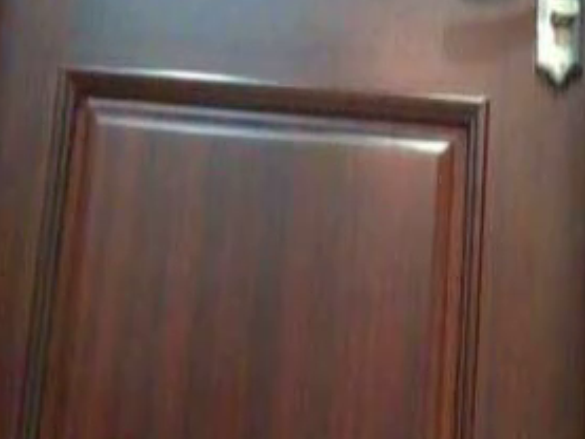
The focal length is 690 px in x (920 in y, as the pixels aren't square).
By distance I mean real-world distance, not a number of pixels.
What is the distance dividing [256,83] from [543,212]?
31.3 cm

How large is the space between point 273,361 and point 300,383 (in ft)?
0.105

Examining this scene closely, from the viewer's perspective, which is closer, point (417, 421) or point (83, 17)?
point (417, 421)

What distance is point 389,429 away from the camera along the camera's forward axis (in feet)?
2.156

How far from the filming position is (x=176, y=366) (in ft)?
2.280

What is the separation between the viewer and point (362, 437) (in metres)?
0.659

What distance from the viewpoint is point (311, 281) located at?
2.285ft

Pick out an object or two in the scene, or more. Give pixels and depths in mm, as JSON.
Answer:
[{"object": "door", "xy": [265, 330], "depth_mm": 692}]

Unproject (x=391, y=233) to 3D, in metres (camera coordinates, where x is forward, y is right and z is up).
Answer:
(0.697, 0.102, -0.011)

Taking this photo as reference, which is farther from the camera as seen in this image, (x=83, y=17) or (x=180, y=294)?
(x=83, y=17)

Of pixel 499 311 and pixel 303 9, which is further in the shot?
pixel 303 9

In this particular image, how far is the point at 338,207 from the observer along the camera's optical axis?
0.709m

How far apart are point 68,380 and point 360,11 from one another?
417 millimetres

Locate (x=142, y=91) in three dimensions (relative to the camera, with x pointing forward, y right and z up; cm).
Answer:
(75.7, -15.6, 10.0)

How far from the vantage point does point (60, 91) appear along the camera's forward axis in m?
0.765

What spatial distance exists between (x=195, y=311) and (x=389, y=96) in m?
0.261

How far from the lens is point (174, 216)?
72.6 centimetres

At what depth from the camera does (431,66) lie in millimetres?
728
